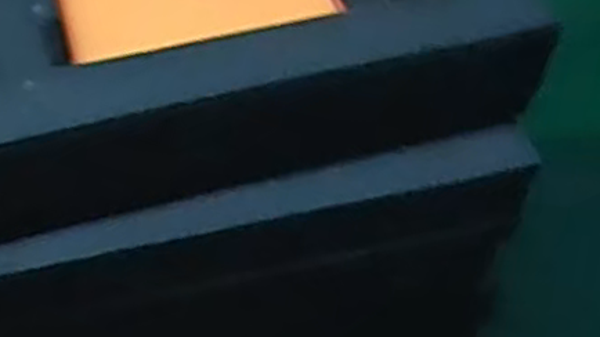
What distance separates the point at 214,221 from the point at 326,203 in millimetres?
29

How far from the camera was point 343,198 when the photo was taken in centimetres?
23.3

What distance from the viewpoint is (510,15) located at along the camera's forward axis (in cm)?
23.0

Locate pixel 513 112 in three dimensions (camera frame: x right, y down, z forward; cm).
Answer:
(5.5, -1.5, 25.1)

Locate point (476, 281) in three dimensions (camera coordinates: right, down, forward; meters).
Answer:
(0.052, 0.034, 0.288)

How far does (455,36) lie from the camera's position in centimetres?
22.3

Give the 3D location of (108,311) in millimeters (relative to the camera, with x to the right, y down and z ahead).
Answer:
(-59, 44, 277)

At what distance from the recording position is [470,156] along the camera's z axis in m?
0.24

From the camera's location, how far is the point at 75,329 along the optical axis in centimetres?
27.7

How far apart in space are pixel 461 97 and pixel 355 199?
38 mm

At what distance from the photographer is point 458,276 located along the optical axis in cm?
28.4

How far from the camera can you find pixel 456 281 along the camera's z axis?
0.939 feet

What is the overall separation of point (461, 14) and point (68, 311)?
14.2 centimetres

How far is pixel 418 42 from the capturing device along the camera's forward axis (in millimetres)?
220

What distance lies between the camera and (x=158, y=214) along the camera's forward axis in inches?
8.73
